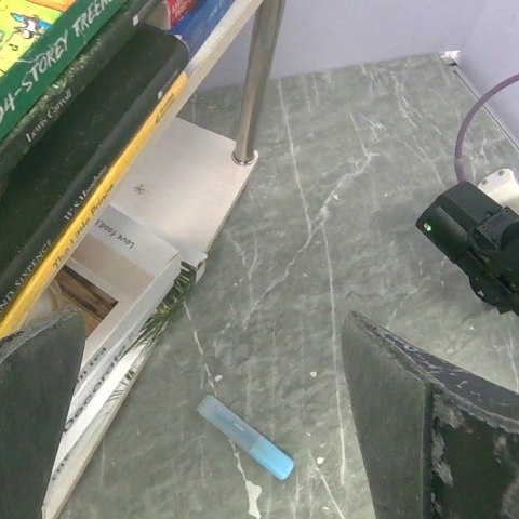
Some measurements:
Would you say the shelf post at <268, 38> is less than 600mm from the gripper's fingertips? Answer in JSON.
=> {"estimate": true}
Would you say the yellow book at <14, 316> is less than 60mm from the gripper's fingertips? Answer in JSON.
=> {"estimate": false}
